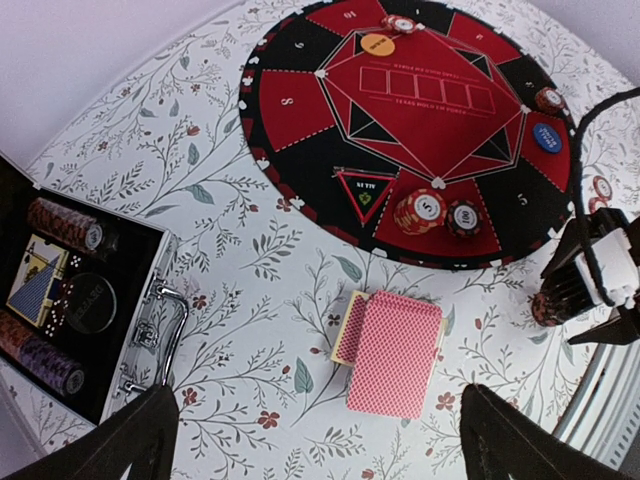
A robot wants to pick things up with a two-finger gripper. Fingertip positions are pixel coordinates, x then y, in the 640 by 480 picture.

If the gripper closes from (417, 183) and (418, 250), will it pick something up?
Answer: Yes

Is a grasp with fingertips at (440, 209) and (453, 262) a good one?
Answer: No

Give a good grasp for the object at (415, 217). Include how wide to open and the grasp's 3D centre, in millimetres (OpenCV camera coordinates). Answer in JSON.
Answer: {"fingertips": [[390, 196], [443, 236]], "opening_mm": 67, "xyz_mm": [101, -19, 332]}

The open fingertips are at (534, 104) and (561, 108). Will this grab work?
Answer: Yes

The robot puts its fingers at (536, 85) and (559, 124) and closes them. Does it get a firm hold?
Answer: Yes

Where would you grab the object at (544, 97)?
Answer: [[531, 89], [563, 118]]

